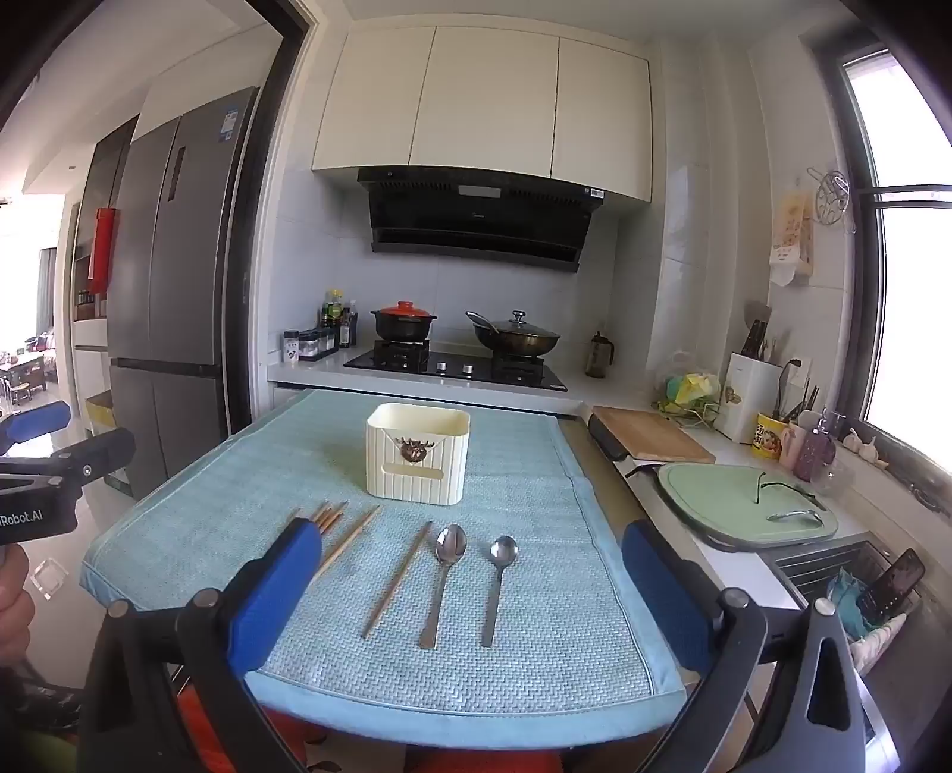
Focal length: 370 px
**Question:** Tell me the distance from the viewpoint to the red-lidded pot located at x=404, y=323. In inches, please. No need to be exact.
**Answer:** 50

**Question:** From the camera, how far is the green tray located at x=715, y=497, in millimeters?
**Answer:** 510

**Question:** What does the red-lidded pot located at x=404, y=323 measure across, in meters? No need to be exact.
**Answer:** 0.21

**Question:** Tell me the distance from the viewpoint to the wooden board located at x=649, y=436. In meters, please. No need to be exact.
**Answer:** 0.77

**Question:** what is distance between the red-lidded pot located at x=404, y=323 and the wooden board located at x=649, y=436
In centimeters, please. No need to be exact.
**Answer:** 90

